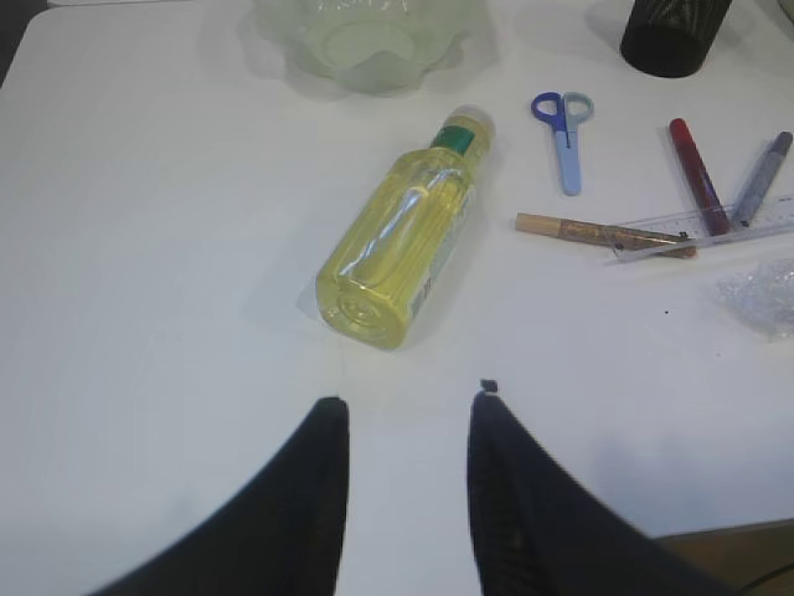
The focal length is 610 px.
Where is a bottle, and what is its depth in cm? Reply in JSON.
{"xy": [376, 279], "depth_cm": 36.0}
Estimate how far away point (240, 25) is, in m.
0.617
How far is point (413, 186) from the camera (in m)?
0.408
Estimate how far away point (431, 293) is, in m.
0.425
